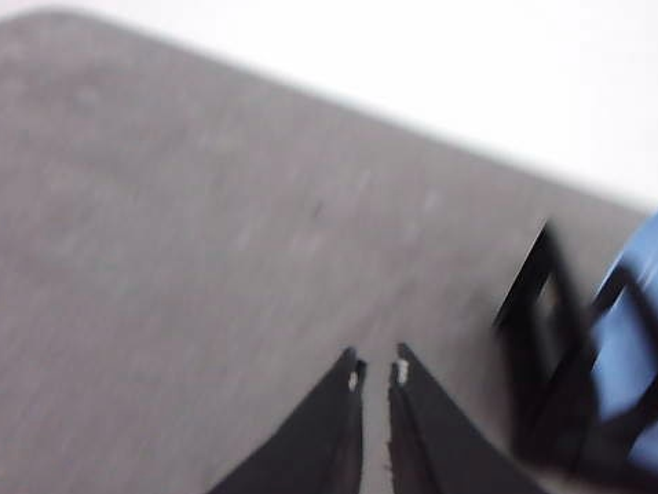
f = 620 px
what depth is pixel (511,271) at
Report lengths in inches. 19.3 in
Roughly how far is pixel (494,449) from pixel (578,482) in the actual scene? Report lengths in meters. 0.270 m
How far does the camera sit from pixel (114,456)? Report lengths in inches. 10.2 in
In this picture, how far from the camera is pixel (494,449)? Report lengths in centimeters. 8.7 cm
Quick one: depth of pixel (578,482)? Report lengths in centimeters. 31.8 cm
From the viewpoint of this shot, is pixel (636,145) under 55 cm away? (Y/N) N
